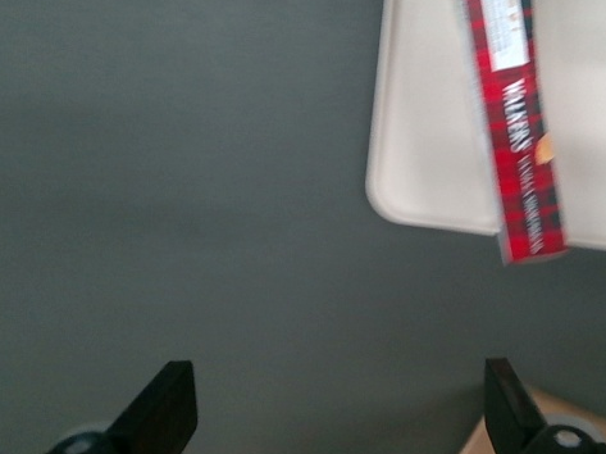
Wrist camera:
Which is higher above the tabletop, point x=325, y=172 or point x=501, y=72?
point x=501, y=72
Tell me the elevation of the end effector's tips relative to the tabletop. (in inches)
10.9
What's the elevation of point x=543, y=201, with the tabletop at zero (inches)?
4.3
